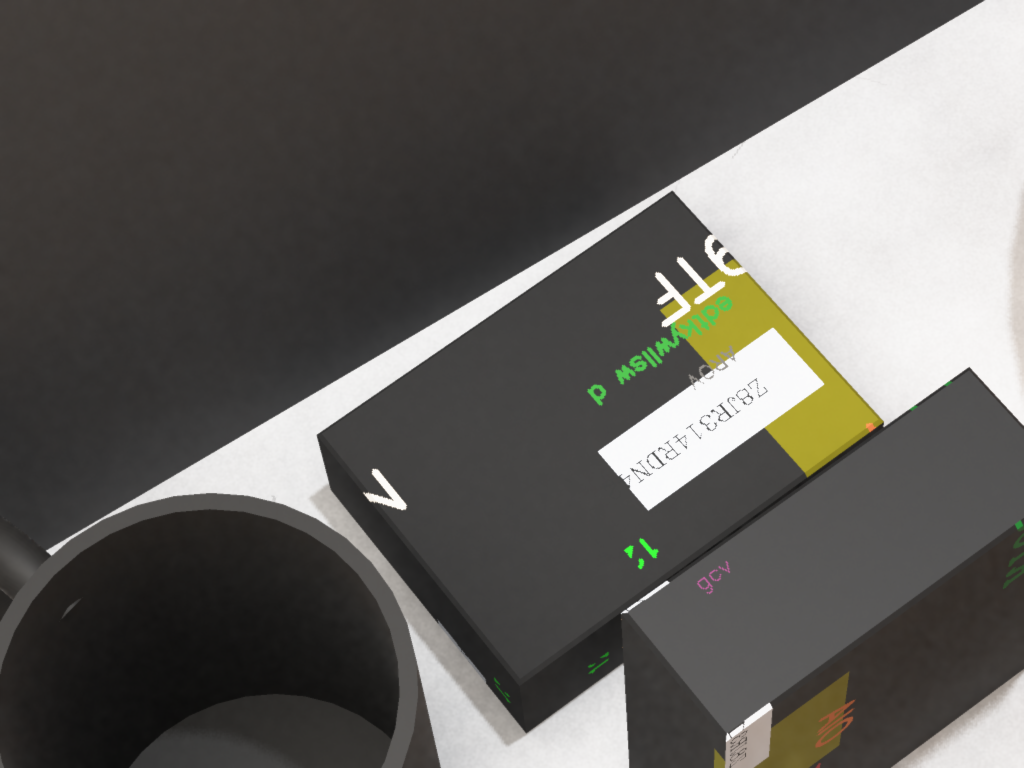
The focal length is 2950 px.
Does the gap between the lens and the surface at column 126, row 334 exceed 100 centimetres? (yes/no) No
Does the gap between the lens and the box @ column 589, row 450 exceed 82 centimetres? (yes/no) No
Does the gap between the lens and the surface at column 954, row 429 exceed 20 centimetres? (yes/no) Yes
Does the gap between the lens and the surface at column 727, row 1 exceed 30 centimetres? (yes/no) Yes
Does the gap between the lens and the surface at column 386, row 0 exceed 30 centimetres? (yes/no) Yes
Does the gap between the lens and the surface at column 236, row 332 exceed 30 centimetres? (yes/no) Yes
What's the distance to the surface at column 260, row 589 from the camera position in cm? It's 52.3 centimetres away.
